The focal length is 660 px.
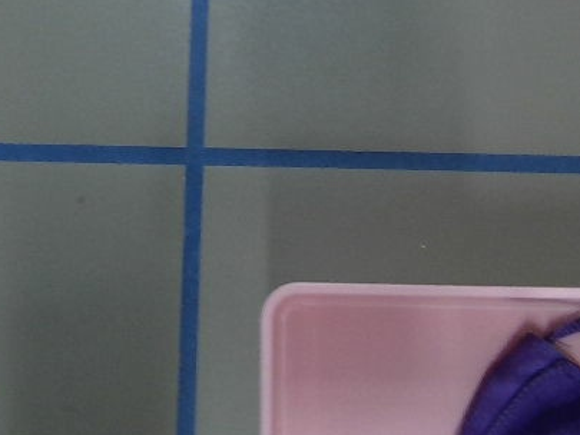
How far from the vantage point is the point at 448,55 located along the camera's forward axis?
354 millimetres

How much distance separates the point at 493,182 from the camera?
35.2 cm

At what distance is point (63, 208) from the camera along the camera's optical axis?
34.0 cm

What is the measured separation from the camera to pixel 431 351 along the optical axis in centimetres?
33.9

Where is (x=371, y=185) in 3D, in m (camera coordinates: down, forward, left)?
(-0.017, 0.348, -0.043)

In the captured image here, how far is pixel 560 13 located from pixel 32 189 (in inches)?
11.65

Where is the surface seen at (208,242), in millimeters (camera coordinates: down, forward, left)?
(13, 342, 43)

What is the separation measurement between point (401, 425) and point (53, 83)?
25.2 cm

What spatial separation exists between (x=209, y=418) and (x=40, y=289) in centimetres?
11.0

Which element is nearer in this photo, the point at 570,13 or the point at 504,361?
the point at 504,361

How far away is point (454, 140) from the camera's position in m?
0.352

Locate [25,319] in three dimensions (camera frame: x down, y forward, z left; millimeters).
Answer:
(53, 337, 137)

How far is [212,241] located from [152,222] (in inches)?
1.30

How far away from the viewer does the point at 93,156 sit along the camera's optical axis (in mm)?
342

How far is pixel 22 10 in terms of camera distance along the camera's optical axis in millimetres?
344

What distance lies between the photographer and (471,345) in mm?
339

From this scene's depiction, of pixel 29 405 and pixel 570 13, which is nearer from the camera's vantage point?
pixel 29 405

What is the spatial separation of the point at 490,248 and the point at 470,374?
0.214 feet

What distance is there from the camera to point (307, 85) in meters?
0.349

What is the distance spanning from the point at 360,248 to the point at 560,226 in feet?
0.347
